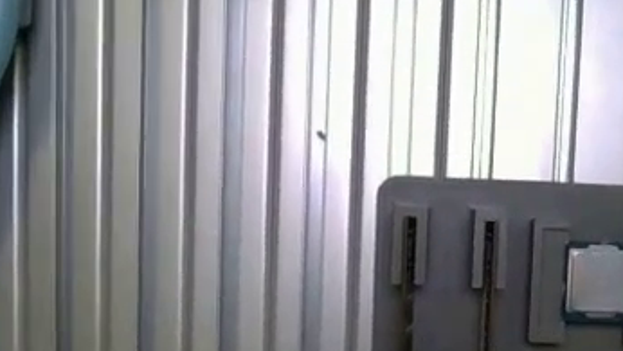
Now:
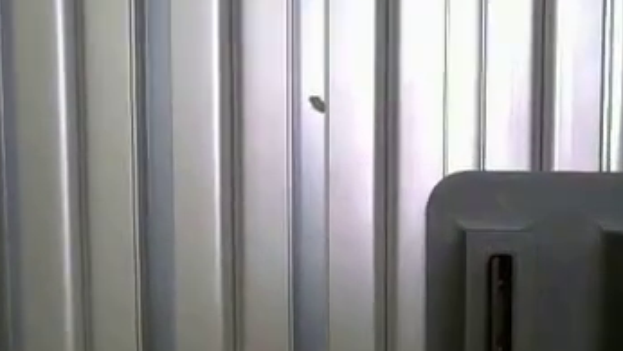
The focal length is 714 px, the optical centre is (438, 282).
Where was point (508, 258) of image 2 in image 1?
[414, 218]
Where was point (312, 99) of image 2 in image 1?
[318, 133]
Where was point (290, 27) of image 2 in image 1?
[307, 95]
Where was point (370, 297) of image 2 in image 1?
[345, 242]
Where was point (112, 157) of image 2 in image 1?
[208, 161]
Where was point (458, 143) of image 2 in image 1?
[395, 160]
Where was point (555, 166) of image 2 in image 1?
[447, 174]
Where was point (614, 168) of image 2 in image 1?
[479, 176]
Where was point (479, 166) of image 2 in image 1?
[406, 173]
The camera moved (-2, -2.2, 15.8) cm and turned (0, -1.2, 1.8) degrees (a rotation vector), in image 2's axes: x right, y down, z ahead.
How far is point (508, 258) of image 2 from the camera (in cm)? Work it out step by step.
Same point in image 1: (414, 218)
Lens distortion: small
Corrected for the turn = (414, 218) rotated by (0, 1.2, -1.8) degrees = (427, 219)
Parallax in x = 427 - 508 = -81 px
Pixels from centre = 427 - 438 = -11 px
Depth = (focal length · move right - pixels from centre · move ahead) / parallax = (714 · (-2) - (-11) · 15.8) / (-81) = (-1428 - (-173.8)) / (-81) = -1254.2 / (-81) = 15.5 cm
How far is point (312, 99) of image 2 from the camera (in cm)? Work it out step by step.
Same point in image 1: (318, 133)
Lens distortion: small
Corrected for the turn = (318, 133) rotated by (0, 1.2, -1.8) degrees = (329, 137)
Parallax in y = 137 - 99 = 38 px
Pixels from centre = 137 - 282 = -145 px
Depth = (focal length · move down - pixels from centre · move ahead) / parallax = (714 · (-2.2) - (-145) · 15.8) / 38 = (-1570.8 - (-2291)) / 38 = 720.2 / 38 = 19.0 cm
